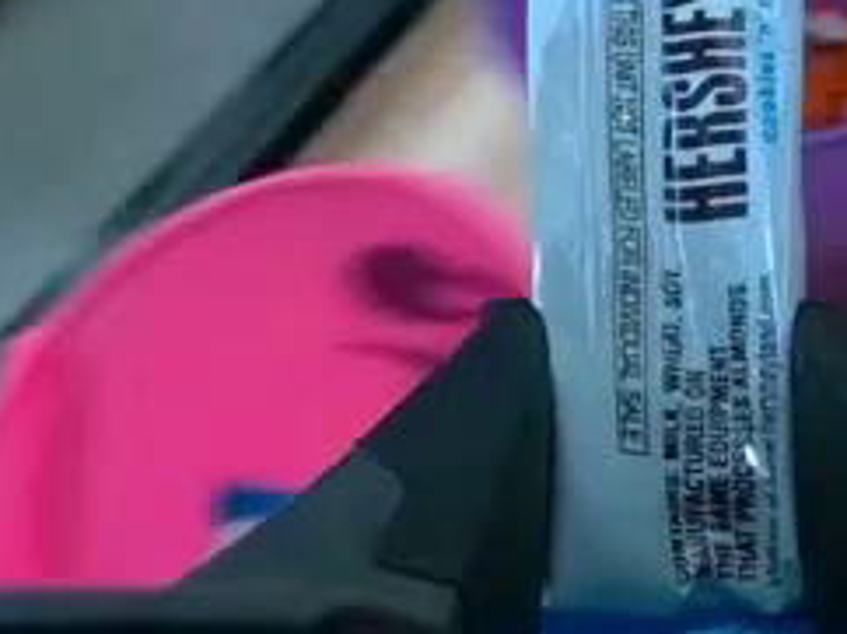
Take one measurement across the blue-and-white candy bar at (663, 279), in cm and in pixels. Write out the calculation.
Real size ≈ 2.4 cm
Opposite edges: (533, 280), (803, 278)
Size in the image = √((803 - 533)² + (280 - 278)²) = 270 px
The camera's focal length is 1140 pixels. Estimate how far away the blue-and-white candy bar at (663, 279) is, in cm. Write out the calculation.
Distance = focal length · real size / size in the image = 1140 · 2.4 / 270 = 10.1 cm
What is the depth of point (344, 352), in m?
0.305
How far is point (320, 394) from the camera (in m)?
0.311
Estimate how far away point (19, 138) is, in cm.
196.0
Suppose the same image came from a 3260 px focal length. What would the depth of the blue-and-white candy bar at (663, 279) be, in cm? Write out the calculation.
Distance = focal length · real size / size in the image = 3260 · 2.4 / 270 = 29.0 cm
